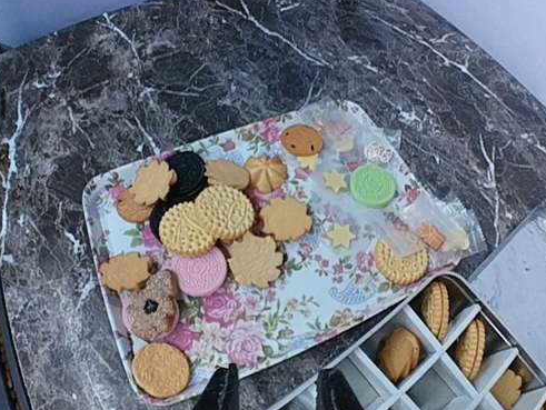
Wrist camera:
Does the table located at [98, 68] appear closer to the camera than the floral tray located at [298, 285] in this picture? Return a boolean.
False
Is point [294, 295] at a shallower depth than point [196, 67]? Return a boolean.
True
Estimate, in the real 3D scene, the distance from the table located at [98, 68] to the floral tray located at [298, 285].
36.8 cm
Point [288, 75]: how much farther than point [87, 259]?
13.6 cm
